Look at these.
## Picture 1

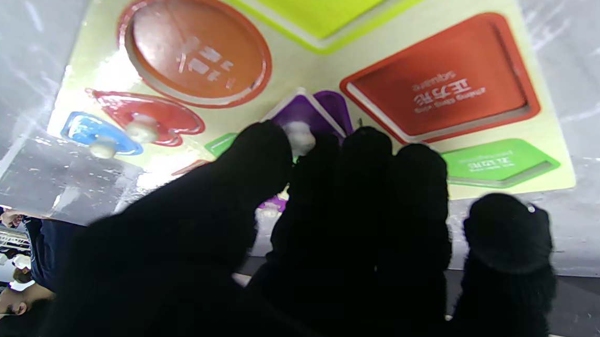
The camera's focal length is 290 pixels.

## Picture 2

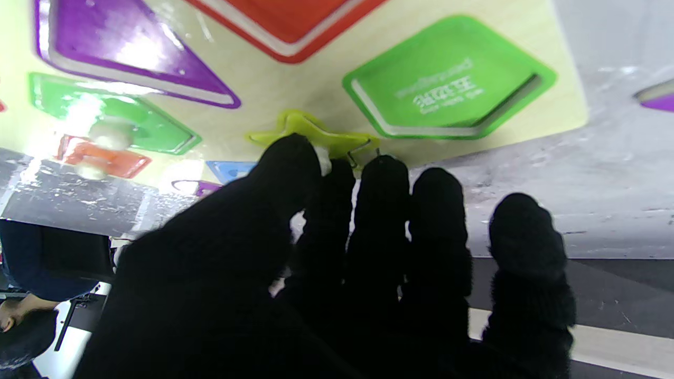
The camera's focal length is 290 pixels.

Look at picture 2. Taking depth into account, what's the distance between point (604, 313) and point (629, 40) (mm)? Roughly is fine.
381 mm

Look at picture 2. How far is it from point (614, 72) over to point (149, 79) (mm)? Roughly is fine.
126 mm

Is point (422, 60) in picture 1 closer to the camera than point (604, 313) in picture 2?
Yes

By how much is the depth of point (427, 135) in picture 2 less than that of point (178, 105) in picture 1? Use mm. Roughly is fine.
27 mm

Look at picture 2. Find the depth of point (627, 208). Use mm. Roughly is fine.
158 mm

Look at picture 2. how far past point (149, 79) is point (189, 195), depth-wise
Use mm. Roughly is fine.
118 mm

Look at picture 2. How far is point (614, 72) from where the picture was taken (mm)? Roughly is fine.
69 mm

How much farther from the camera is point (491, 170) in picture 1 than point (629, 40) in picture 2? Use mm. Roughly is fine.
69 mm

